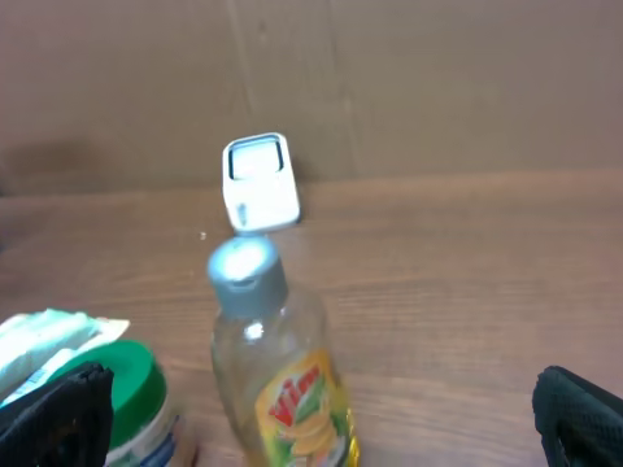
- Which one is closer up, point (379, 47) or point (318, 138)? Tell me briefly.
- Pretty sure it's point (379, 47).
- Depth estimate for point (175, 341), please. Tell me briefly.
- Its depth is about 39.2 cm.
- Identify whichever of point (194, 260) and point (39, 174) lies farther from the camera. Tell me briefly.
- Point (39, 174), I'd say.
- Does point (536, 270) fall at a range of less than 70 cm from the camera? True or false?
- true
